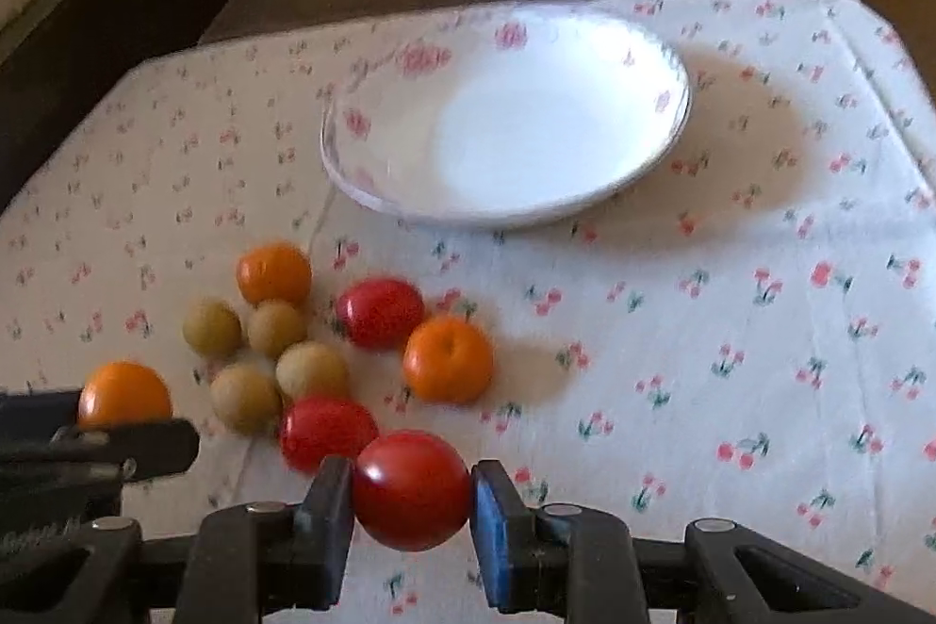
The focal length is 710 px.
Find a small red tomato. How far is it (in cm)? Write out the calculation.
Position in the image: (378, 309)
Edges: (336, 314), (425, 314)
Size in pixels = 425 − 336 = 89 px
True size ≈ 3.6 cm
Depth = focal length × true size ÷ size in pixels = 710 × 3.6 ÷ 89 = 28.7 cm
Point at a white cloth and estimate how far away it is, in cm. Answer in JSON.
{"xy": [791, 335], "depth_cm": 24.8}
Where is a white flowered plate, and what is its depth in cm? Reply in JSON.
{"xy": [514, 114], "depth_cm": 37.0}
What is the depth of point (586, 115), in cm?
35.4
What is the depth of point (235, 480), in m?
0.270
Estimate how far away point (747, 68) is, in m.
0.358
